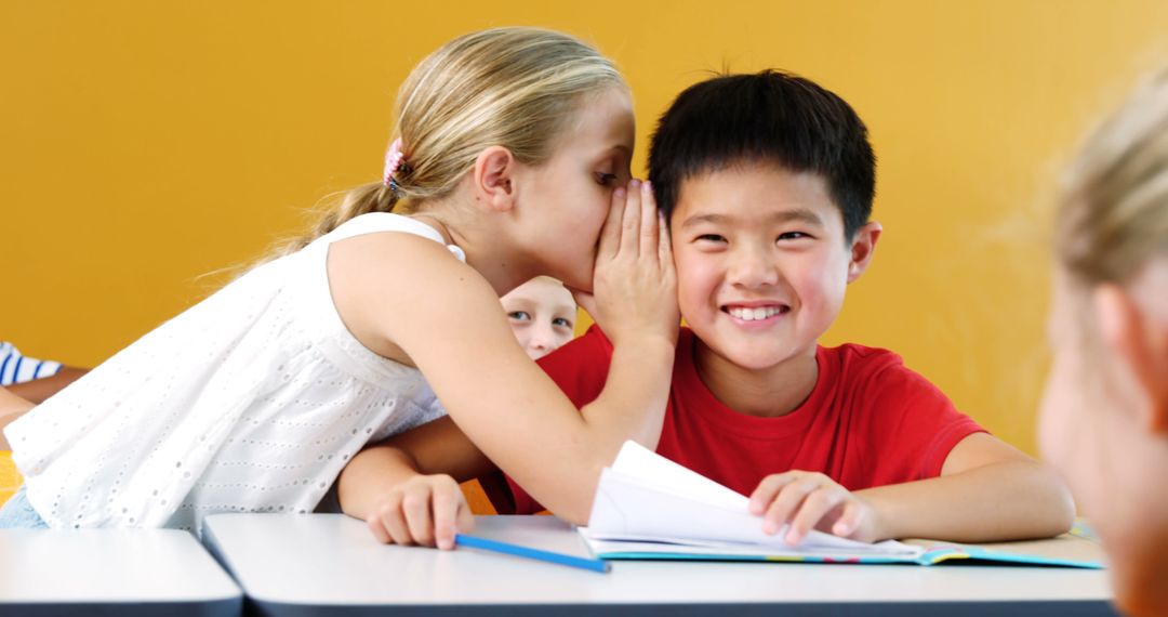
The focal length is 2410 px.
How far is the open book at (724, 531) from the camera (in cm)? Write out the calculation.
Edges: (582, 527), (1092, 540)
Physical size across the line of sight: about 29.8 cm
Size in pixels = sqrt((1092 - 582)^2 + (540 - 527)^2) = 510 px
Distance from the camera = focal length * physical size / size in pixels = 2410 * 29.8 / 510 = 140.8 cm
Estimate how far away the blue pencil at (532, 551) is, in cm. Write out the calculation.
Edges: (454, 538), (610, 568)
Physical size across the line of sight: about 8.9 cm
Size in pixels = sqrt((610 - 454)^2 + (568 - 538)^2) = 159 px
Distance from the camera = focal length * physical size / size in pixels = 2410 * 8.9 / 159 = 134.9 cm
